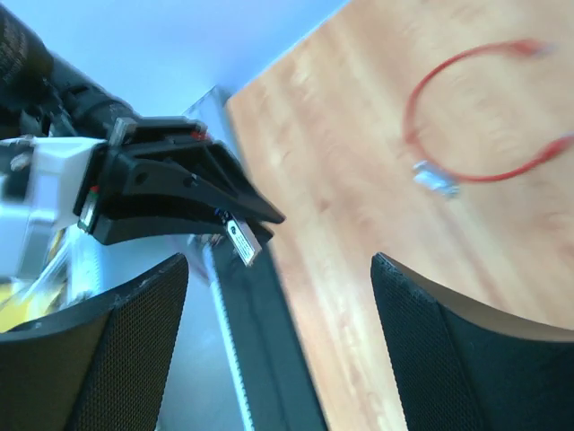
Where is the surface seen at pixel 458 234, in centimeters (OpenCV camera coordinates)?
(22.9, 2.7, 45.0)

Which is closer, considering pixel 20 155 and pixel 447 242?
pixel 20 155

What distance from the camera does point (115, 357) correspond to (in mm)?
86

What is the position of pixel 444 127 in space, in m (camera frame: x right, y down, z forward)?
(0.233, -0.125, 0.498)

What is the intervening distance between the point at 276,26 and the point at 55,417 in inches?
30.60

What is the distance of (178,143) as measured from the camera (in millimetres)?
223

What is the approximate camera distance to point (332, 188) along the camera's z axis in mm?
571

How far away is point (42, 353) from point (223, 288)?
0.58 meters

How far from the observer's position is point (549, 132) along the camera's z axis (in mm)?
425

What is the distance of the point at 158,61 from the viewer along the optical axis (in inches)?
27.64

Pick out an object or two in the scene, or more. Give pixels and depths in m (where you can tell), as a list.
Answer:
- small grey stub [435, 178]: 0.480 m
- cable [414, 136]

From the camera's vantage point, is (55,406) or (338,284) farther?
(338,284)

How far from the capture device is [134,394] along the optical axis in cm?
9.6

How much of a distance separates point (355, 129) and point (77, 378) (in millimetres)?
558

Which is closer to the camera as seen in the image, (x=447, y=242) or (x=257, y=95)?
(x=447, y=242)

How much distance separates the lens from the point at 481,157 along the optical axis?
1.510ft

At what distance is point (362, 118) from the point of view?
1.889 feet

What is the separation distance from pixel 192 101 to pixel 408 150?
1.721ft
